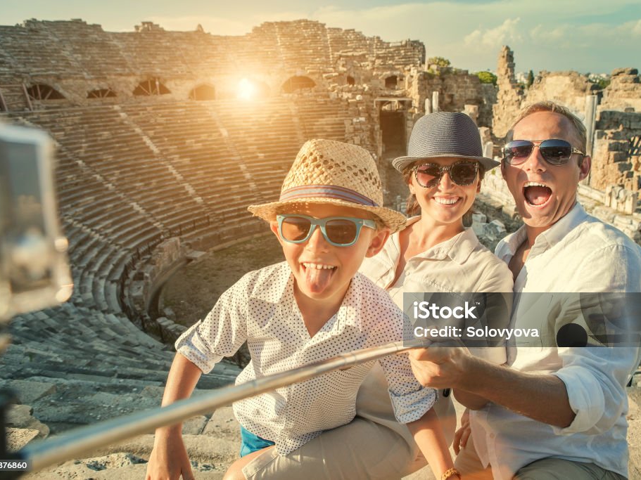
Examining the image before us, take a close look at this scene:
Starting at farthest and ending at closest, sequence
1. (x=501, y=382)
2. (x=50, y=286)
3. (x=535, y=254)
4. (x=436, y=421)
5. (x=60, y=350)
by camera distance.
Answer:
(x=60, y=350), (x=535, y=254), (x=436, y=421), (x=501, y=382), (x=50, y=286)

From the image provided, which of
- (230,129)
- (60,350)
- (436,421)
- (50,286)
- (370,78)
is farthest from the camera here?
(370,78)

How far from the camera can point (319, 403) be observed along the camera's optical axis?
6.82ft

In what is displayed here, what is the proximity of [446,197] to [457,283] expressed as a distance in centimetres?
56

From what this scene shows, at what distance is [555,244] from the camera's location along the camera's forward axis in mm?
2509

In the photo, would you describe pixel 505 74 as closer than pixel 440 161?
No

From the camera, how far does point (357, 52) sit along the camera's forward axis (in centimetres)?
2552

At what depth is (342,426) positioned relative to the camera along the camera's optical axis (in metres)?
2.19

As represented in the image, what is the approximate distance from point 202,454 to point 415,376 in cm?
195

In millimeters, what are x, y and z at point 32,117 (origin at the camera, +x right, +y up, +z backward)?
(-9309, 3964, -15342)

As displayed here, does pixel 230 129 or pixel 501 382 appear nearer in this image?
pixel 501 382

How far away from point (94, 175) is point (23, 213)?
49.3ft

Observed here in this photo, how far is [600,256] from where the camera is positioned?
7.10 ft

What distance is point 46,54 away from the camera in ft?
66.8

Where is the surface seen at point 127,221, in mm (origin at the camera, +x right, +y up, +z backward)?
(-5346, 527, -13086)

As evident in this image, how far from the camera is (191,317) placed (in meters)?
9.90

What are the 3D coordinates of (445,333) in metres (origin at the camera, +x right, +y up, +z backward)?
(0.59, -0.44, -2.19)

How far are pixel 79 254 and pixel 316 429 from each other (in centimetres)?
1049

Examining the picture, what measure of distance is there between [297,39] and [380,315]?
27.5 m

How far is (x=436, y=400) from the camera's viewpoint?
2407mm

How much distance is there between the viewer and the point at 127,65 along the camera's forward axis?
22.1 meters

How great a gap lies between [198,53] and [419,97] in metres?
11.7

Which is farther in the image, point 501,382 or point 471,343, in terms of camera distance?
point 471,343
